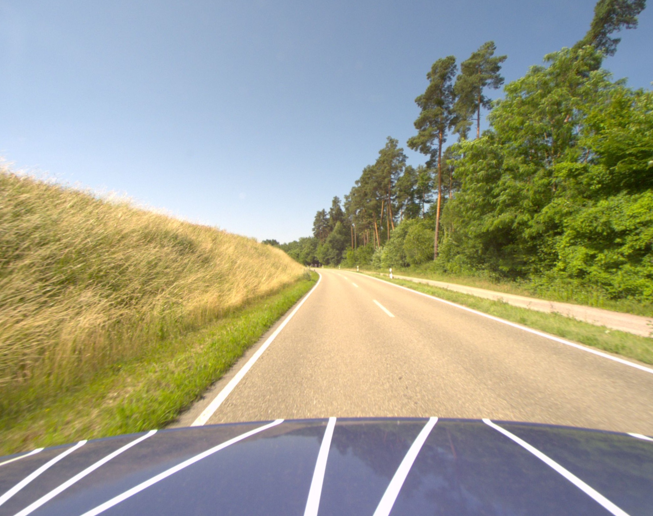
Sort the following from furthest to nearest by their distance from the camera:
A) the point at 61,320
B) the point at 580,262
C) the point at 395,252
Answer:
the point at 395,252, the point at 580,262, the point at 61,320

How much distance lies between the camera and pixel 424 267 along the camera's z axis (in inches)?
1638

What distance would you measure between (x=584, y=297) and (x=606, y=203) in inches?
161

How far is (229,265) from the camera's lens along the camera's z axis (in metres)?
16.3

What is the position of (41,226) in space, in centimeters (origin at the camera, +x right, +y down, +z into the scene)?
(-686, -73, 740)

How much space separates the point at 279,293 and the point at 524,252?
13720 millimetres

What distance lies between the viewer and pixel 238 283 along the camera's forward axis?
483 inches

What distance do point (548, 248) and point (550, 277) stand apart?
1493mm

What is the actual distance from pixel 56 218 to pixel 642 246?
18.7 m

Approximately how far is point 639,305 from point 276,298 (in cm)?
1433

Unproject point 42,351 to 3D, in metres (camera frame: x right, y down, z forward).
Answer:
(-3.81, 1.26, 4.06)

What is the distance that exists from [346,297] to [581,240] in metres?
11.0

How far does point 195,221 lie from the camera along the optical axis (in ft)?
77.3

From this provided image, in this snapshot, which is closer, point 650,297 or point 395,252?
point 650,297

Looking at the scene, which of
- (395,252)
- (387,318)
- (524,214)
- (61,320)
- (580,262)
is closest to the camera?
(61,320)

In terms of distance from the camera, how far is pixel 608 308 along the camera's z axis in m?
11.0

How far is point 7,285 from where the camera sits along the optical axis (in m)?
5.41

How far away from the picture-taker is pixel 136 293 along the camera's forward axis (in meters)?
7.86

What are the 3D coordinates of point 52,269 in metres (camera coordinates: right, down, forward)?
(-6.11, 0.27, 6.80)

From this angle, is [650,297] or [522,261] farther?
[522,261]

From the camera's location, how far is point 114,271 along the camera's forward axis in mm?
8436

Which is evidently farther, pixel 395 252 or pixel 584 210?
pixel 395 252

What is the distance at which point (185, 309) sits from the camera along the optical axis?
8.59m
